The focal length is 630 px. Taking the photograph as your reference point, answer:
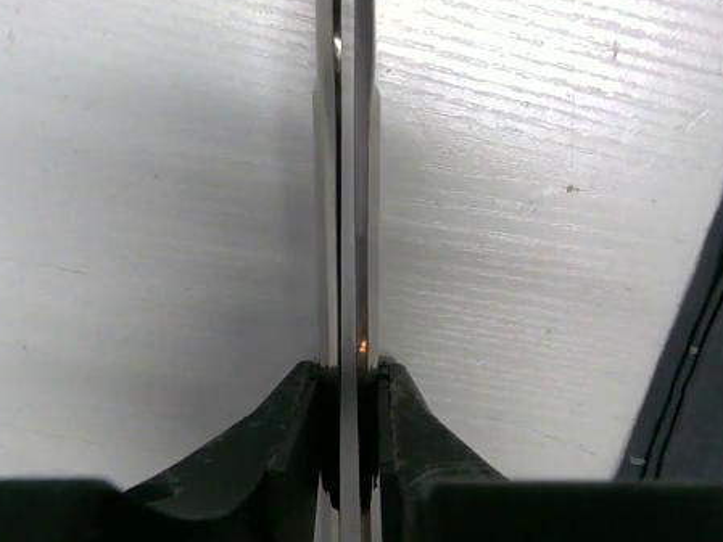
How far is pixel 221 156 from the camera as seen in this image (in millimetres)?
136

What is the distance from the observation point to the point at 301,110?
134mm

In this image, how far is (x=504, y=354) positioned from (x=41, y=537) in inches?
4.94

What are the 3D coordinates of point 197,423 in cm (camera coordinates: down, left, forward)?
(3.7, 4.0, 15.1)

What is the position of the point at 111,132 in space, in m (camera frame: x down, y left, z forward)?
(-0.029, 0.052, 0.135)

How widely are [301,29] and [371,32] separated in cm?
1.4

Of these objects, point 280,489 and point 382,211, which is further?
point 382,211

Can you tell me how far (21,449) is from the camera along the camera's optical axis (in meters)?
0.15

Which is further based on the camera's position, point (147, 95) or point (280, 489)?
point (147, 95)

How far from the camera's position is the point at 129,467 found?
15.4 cm

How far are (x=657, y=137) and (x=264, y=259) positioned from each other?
0.292 feet

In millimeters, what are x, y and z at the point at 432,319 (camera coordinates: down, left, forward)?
(11, -16, 145)

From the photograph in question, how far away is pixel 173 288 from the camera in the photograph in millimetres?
143

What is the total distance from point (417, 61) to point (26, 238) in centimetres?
9.3

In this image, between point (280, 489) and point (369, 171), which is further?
point (369, 171)

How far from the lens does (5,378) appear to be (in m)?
0.15

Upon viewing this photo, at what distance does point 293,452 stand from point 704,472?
11.7 cm

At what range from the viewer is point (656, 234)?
0.14 metres

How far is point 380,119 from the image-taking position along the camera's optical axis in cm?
13.4

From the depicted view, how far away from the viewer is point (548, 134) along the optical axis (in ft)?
0.44

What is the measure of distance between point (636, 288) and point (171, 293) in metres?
0.11
